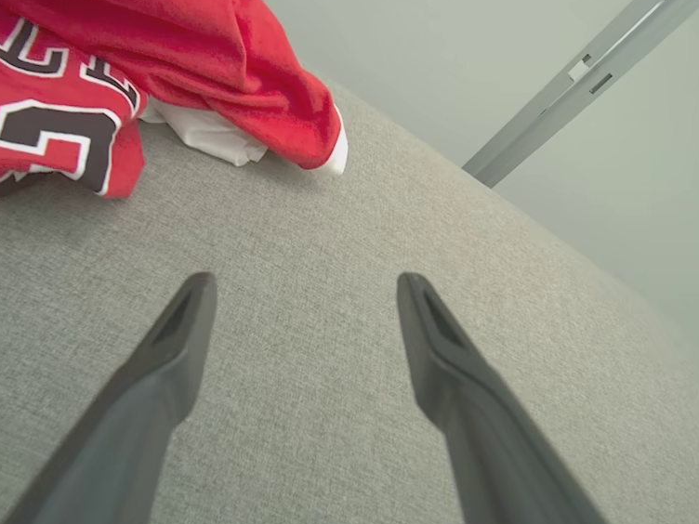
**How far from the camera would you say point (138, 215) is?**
Approx. 7.9 inches

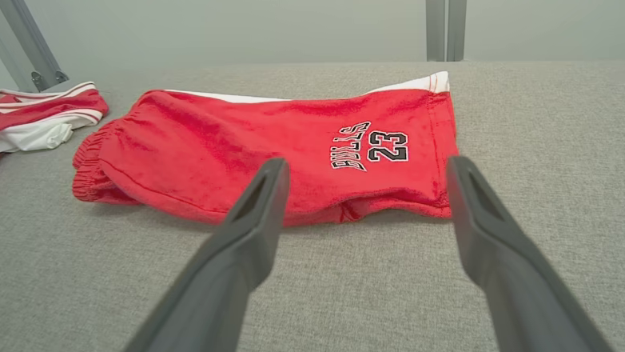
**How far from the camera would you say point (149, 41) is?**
Approx. 37.6 inches

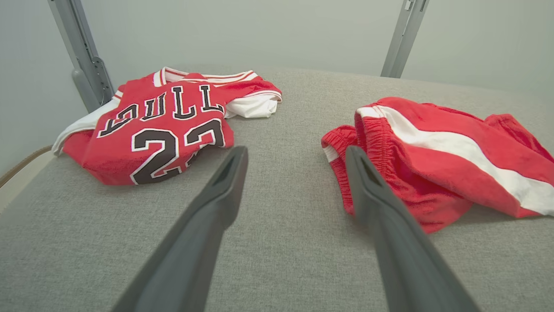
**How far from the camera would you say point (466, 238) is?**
Approx. 9.2 inches

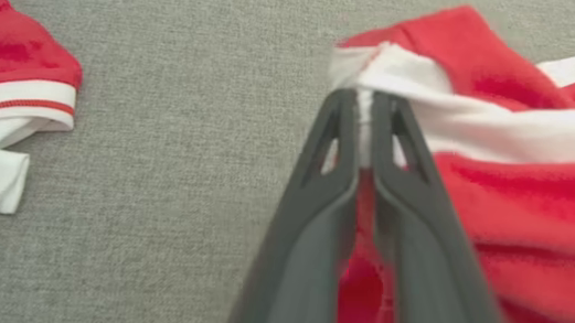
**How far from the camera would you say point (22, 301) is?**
Approx. 7.1 inches

